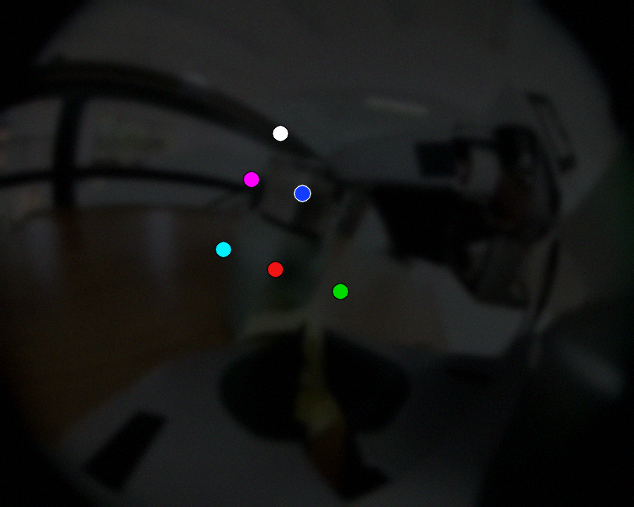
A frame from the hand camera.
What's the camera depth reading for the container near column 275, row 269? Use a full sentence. The camera is separated from the container near column 275, row 269 by 4 inches.
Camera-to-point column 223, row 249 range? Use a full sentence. From the lens, point column 223, row 249 is about 8 inches away.
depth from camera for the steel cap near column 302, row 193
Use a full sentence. Along the camera's viewing axis, the steel cap near column 302, row 193 is 4 inches out.
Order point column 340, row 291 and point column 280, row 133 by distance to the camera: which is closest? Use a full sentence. For point column 340, row 291 versus point column 280, row 133, closer to the camera is point column 340, row 291.
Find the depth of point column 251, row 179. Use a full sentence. Looking through the camera, point column 251, row 179 is about 75 inches away.
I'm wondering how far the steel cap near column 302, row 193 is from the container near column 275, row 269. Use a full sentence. A string stretched from the container near column 275, row 269 to the steel cap near column 302, row 193 would measure 2 inches.
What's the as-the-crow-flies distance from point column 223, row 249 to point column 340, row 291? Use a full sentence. As the crow flies, point column 223, row 249 to point column 340, row 291 is 8 inches.
